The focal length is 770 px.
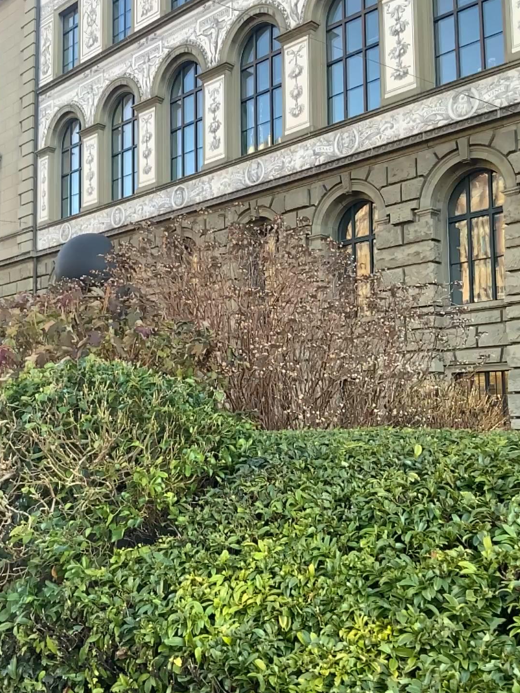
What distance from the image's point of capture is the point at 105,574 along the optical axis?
360cm

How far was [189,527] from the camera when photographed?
149 inches

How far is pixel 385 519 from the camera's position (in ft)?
10.8

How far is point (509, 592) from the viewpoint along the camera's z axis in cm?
261

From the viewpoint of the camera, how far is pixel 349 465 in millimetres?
3942

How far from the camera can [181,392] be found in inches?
183

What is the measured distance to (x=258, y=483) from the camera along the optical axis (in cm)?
401

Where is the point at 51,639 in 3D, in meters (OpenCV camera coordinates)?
(-0.97, 1.37, 3.58)

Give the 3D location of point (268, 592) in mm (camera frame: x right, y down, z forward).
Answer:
(36, 981, 3082)

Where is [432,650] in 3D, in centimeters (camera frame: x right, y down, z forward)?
(56, 99, 252)

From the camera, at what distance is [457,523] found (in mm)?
3067

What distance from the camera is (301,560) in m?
3.21

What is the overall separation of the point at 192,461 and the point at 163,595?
3.35ft
